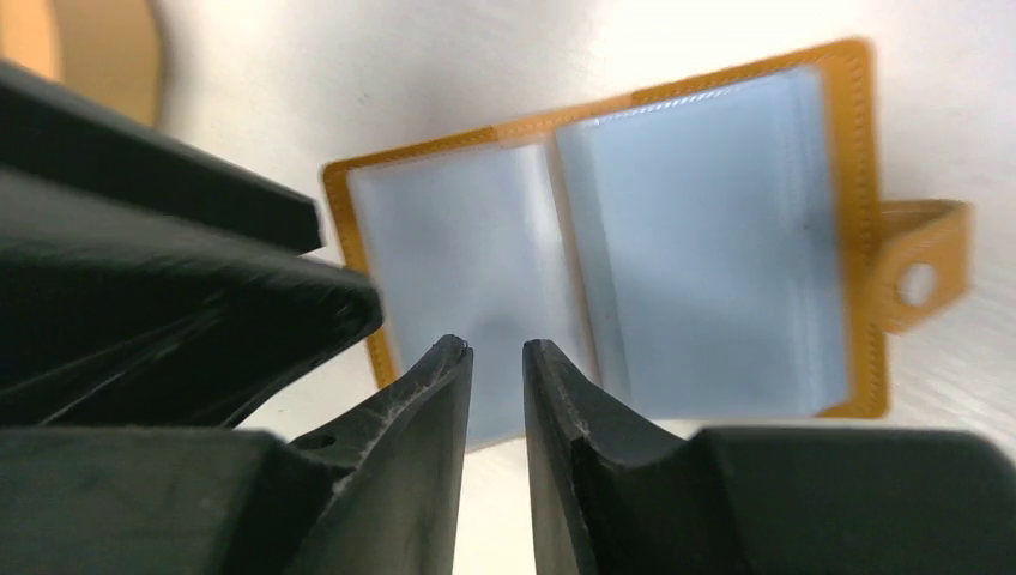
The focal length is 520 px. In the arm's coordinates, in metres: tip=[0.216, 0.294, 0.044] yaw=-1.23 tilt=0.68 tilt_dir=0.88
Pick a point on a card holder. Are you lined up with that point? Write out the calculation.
Card holder: at (735, 242)
Spot straight below the gripper: (527, 317)
Gap right in the picture ≈ 0.060 m
Gap up in the picture ≈ 0.031 m
Picture right, in the arm's axes = (cos(yaw), sin(yaw)) = (cos(-1.23), sin(-1.23)) = (0.334, -0.942)
Picture up, in the arm's axes = (-sin(yaw), cos(yaw)) = (0.942, 0.334)
Move = gap right × picture right + gap up × picture up = 0.060 × (0.334, -0.942) + 0.031 × (0.942, 0.334) = (0.049, -0.046) m
New position = tip + move = (0.216, 0.294) + (0.049, -0.046) = (0.265, 0.248) m
Length of the move = √(0.049² + (-0.046)²) = 0.067 m
Lined up (within 0.02 m)? 0.067 ≥ 0.02, so no
